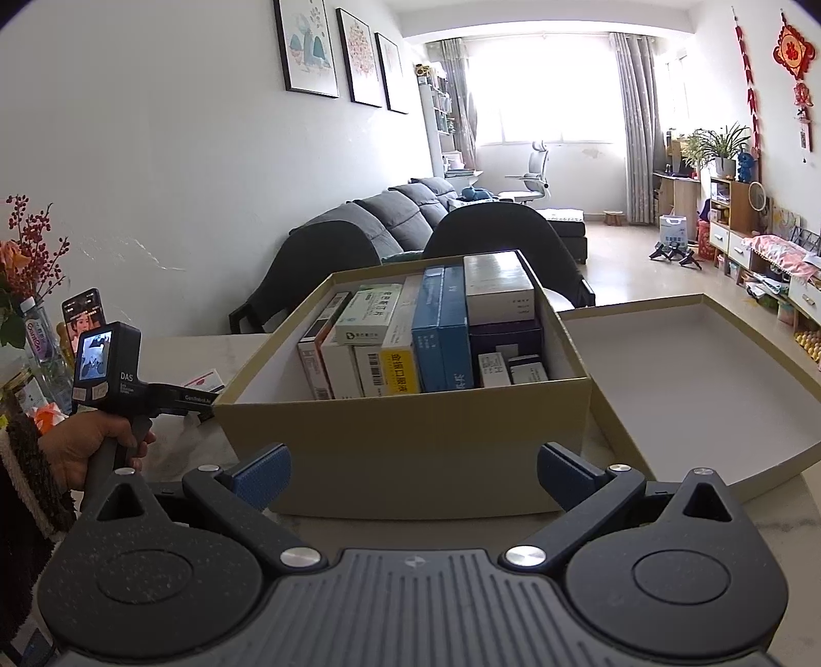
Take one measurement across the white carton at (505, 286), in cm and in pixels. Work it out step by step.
True span: about 6.3 cm
Edge pixels: (466, 291), (532, 284)
Apparent span = sqrt((532 - 466)^2 + (291 - 284)^2) = 66 px
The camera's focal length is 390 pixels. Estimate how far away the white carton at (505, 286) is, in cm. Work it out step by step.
Distance from the camera = focal length * true span / apparent span = 390 * 6.3 / 66 = 37.2 cm
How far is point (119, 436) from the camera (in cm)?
27.5
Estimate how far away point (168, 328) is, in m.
0.911
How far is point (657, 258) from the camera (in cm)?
280.1
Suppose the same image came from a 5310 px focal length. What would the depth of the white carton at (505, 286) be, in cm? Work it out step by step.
Distance from the camera = focal length * true span / apparent span = 5310 * 6.3 / 66 = 506.9 cm
